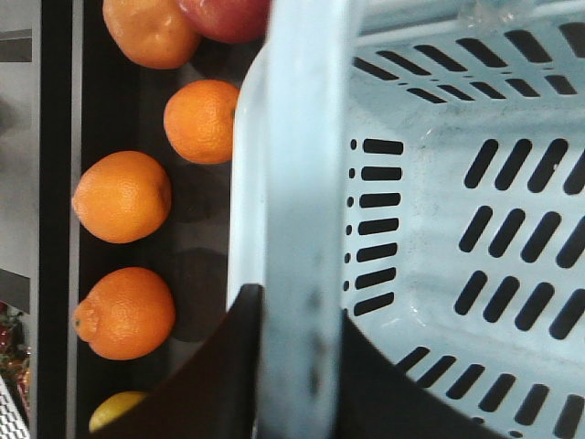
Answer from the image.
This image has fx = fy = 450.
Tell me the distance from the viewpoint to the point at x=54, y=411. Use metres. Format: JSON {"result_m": 0.593}
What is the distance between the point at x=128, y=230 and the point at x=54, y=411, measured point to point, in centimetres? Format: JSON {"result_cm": 31.5}
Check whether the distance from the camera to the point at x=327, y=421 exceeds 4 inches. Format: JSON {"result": false}
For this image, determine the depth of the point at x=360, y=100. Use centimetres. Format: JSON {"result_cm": 24.1}
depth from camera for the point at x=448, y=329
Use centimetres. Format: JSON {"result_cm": 29.2}
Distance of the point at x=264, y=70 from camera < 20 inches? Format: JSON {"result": true}
